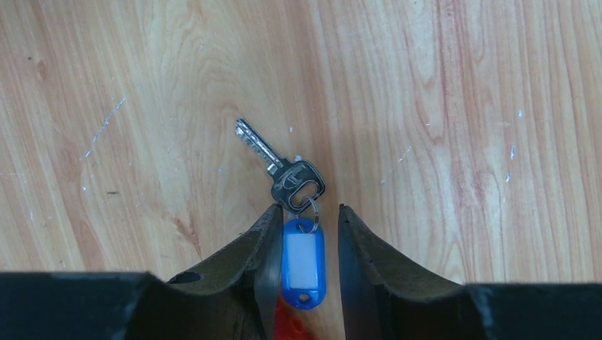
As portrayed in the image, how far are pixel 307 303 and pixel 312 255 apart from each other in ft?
0.087

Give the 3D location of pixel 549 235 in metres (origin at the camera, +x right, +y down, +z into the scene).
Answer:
(0.111, 0.029, 0.147)

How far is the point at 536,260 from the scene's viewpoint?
0.493ft

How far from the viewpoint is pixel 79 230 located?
0.195 metres

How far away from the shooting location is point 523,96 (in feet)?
0.455

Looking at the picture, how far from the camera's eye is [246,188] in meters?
0.171

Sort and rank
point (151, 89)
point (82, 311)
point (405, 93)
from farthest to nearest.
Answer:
point (151, 89) → point (405, 93) → point (82, 311)

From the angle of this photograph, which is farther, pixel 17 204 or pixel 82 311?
pixel 17 204

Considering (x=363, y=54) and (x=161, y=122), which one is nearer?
(x=363, y=54)

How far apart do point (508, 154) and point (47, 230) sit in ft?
0.802

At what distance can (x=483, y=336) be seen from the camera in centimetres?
3.1

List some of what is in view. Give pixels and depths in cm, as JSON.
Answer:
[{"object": "silver key", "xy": [277, 162], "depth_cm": 16.3}, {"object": "blue tag", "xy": [302, 261], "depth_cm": 16.0}]

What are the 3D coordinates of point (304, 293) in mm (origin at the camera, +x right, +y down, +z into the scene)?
(2, 60, 165)

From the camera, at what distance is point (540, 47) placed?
0.134 m

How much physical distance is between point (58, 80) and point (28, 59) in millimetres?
19

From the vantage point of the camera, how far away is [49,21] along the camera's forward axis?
17.4cm

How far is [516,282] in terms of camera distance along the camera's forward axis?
15.8cm

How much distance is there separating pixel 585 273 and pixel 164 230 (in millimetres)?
204
